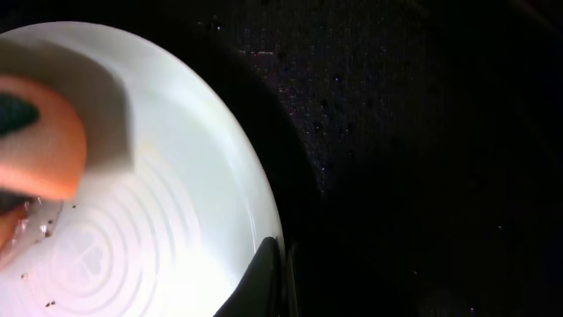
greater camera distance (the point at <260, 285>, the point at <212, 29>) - the point at <212, 29>
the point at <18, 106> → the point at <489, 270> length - 17.4 centimeters
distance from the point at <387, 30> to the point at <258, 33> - 4.7 centimeters
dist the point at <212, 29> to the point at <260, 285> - 9.7 centimeters
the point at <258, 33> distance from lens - 11.0 centimeters
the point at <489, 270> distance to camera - 9.4 centimeters
